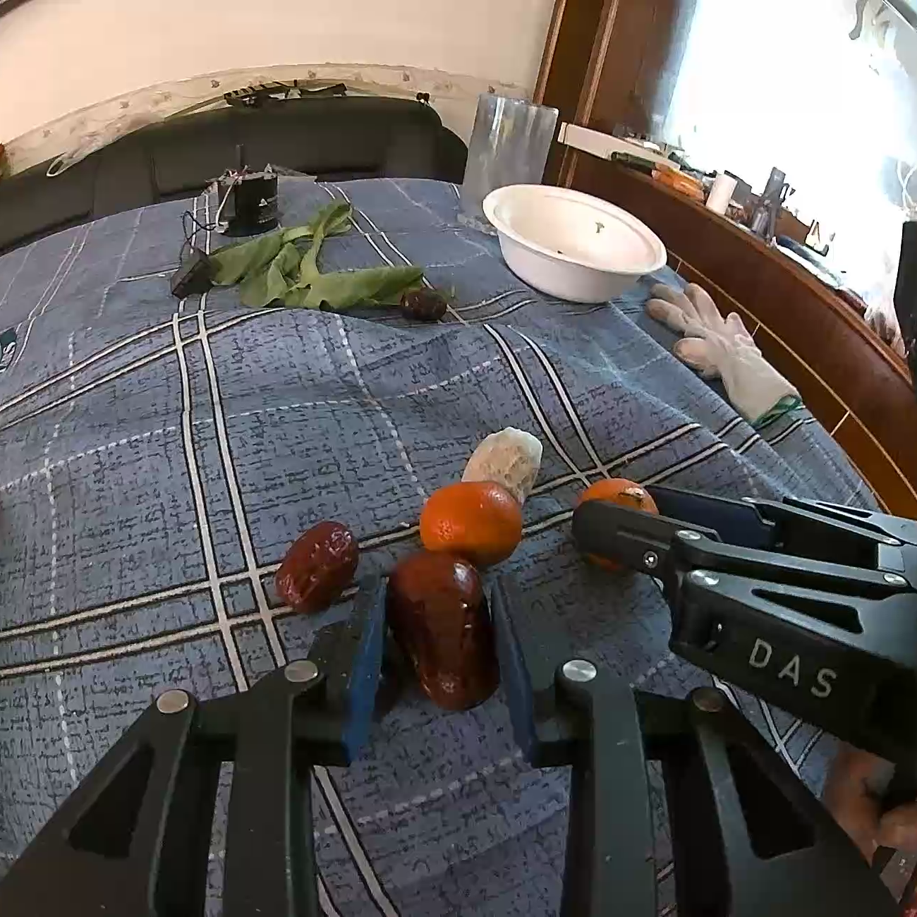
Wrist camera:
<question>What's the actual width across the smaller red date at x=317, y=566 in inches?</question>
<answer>0.8 inches</answer>
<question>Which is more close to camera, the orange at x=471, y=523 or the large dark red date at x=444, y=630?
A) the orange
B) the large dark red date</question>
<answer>B</answer>
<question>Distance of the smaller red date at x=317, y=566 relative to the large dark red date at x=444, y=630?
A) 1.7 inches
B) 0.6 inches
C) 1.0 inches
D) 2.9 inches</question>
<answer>A</answer>
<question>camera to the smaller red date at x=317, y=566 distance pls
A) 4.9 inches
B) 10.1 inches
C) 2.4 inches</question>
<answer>A</answer>
